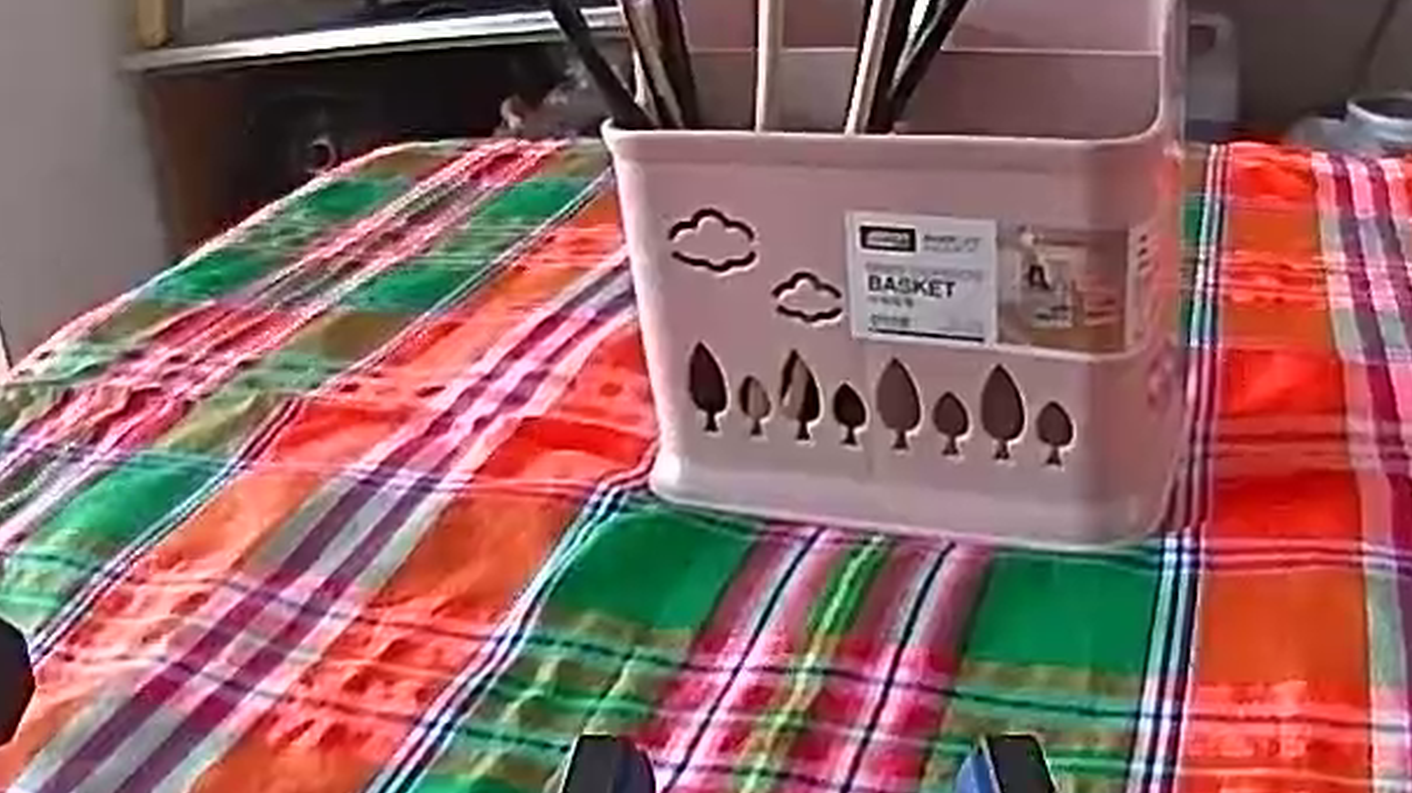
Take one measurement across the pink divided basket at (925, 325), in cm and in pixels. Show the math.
Actual size ≈ 14.7 cm
Edges: (628, 250), (1179, 253)
Size in the image = √((1179 - 628)² + (253 - 250)²) = 551 px
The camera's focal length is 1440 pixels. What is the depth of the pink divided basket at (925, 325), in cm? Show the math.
Distance from the camera = focal length · actual size / size in the image = 1440 · 14.7 / 551 = 38.4 cm
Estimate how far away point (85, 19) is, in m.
1.439
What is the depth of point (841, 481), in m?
0.397
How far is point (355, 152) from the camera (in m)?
1.631
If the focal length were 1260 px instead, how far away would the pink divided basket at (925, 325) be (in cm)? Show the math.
Distance from the camera = focal length · actual size / size in the image = 1260 · 14.7 / 551 = 33.6 cm
